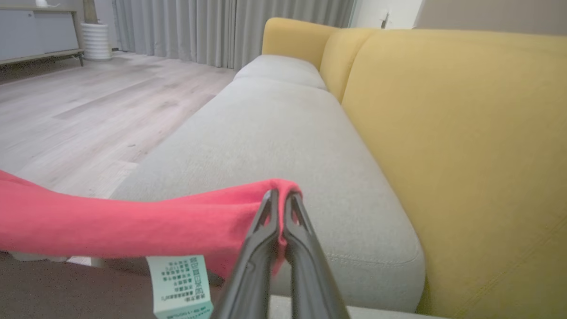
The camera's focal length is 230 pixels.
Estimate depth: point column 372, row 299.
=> 33.8 centimetres
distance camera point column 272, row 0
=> 294.0 centimetres
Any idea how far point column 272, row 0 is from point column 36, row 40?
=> 237.8 centimetres
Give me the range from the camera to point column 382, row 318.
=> 25.3 centimetres
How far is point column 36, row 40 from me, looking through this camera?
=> 179.7 centimetres
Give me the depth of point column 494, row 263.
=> 31.7 centimetres
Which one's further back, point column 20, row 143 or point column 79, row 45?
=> point column 79, row 45
